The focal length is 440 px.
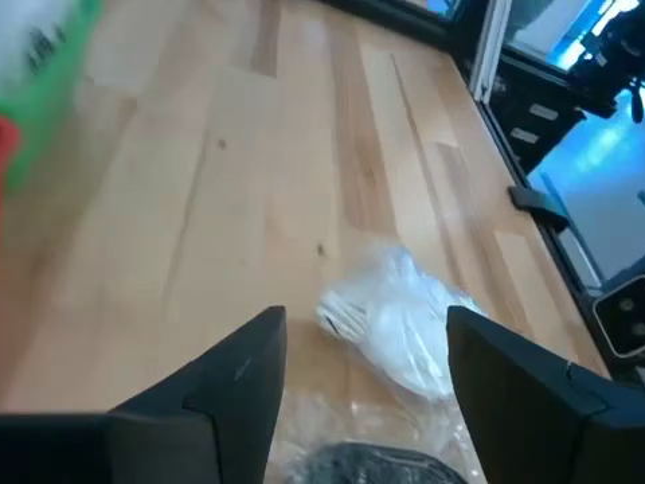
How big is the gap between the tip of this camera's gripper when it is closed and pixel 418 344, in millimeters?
95

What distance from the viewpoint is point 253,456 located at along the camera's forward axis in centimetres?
7.5

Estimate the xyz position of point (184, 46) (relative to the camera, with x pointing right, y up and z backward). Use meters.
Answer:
(-0.108, 0.154, -0.345)

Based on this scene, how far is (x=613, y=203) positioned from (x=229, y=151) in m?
2.93

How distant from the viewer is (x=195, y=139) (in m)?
0.28

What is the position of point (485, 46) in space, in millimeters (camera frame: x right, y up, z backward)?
(190, 228, -501)

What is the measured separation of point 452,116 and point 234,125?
0.25 metres

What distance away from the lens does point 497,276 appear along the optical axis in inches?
11.75

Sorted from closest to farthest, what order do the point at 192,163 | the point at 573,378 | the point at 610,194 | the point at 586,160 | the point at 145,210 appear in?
the point at 573,378 → the point at 145,210 → the point at 192,163 → the point at 610,194 → the point at 586,160

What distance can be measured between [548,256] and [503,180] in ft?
0.29

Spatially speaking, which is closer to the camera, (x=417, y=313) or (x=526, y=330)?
(x=417, y=313)

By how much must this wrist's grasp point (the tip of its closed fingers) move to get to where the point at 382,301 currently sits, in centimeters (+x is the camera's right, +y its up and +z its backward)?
(1.6, -0.8, -9.7)

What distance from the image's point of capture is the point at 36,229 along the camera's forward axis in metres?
0.20

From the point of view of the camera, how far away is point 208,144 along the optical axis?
0.916 feet

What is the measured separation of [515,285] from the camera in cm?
29.9

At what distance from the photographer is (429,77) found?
0.49m

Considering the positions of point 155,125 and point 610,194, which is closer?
point 155,125

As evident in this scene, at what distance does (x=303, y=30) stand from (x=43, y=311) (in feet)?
1.24

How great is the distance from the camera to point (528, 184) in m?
0.40

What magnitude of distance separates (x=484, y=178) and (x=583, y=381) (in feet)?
1.13

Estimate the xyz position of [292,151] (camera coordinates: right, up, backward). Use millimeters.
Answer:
(-21, 63, -306)

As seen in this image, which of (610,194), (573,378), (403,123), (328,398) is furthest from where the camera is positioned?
(610,194)

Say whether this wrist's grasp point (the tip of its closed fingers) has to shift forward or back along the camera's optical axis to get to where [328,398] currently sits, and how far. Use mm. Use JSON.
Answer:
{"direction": "forward", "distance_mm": 86}

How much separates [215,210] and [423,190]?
16.6 centimetres

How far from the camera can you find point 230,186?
10.29 inches

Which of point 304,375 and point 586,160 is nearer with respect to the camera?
point 304,375

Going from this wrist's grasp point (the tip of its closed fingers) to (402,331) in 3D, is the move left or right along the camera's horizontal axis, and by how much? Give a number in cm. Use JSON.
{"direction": "right", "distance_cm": 2.4}
